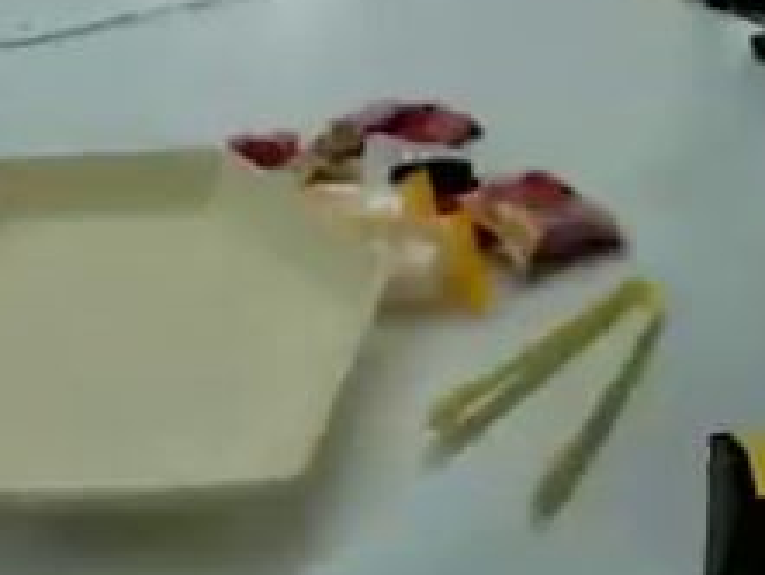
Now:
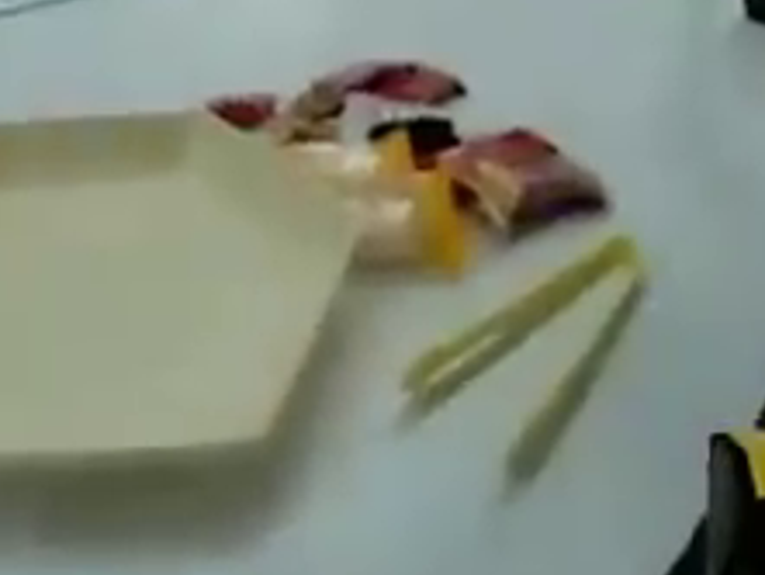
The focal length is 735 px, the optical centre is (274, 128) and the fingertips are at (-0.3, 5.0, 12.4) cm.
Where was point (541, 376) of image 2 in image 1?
[564, 415]
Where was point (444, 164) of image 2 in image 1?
[466, 206]
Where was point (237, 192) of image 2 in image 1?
[263, 233]
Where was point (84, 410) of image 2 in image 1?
[109, 447]
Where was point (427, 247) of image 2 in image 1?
[450, 288]
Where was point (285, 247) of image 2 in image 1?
[313, 290]
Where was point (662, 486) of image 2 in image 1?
[680, 520]
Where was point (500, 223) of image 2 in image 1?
[520, 264]
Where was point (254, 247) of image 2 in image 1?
[282, 289]
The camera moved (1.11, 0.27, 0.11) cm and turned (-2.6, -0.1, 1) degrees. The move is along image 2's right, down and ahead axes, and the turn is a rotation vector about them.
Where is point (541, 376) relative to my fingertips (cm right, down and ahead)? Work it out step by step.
In image 1: (564, 415)
Lens distortion: too large to triangulate
Estimated depth ≈ 25.1 cm
Right of the camera ≈ 10.0 cm
Down from the camera ≈ 9.3 cm
Offset = (right, down, depth) - fingertips = (10.0, 9.3, 25.1) - (-0.3, 5.0, 12.4) = (10.3, 4.3, 12.7) cm
Between the fingers? no
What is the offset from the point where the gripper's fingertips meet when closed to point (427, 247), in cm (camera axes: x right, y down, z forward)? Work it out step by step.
In image 1: (450, 288)
Lens distortion: too large to triangulate
Estimated depth ≈ 30.4 cm
Right of the camera ≈ 6.5 cm
Down from the camera ≈ 5.0 cm
Offset = (right, down, depth) - fingertips = (6.5, 5.0, 30.4) - (-0.3, 5.0, 12.4) = (6.8, 0.0, 18.0) cm
Between the fingers? no
